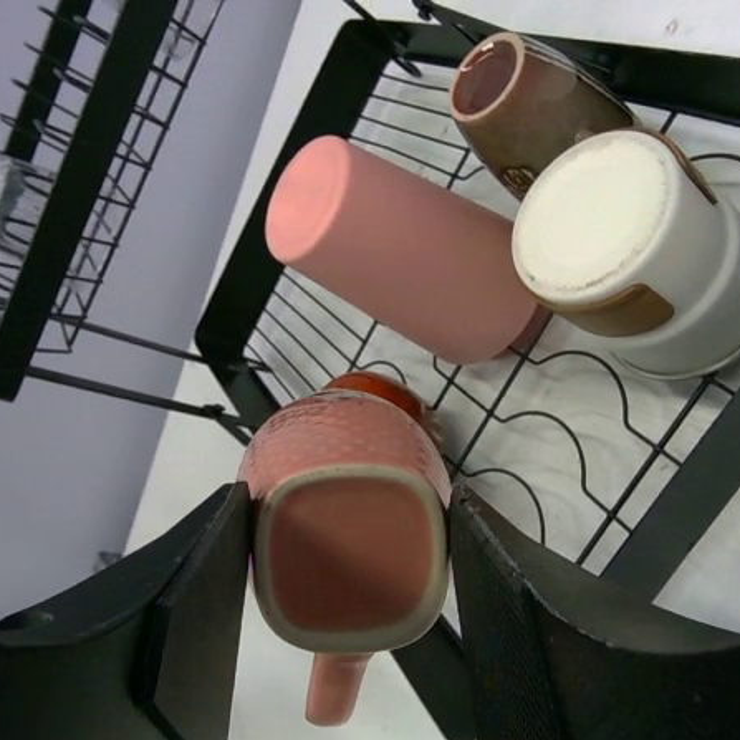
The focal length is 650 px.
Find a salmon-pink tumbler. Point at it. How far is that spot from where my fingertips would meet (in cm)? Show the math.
Where the fingertips would meet: pixel (348, 486), depth ≈ 14.9 cm
Salmon-pink tumbler: pixel (416, 255), depth ≈ 29.7 cm
Forward = object depth − fingertip depth = 29.7 − 14.9 = 14.8 cm
Right of the fingertips ≈ 3.0 cm
Down from the fingertips ≈ -8.7 cm
Total distance = √(forward² + right² + down²) = √(14.8² + 3.0² + (-8.7)²) = 17.4 cm
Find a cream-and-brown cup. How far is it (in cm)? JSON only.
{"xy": [629, 247], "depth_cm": 21.3}
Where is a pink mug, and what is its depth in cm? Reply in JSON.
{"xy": [346, 475], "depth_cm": 14.0}
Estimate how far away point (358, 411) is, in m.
0.17
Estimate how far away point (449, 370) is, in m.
0.38
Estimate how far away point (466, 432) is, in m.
0.36
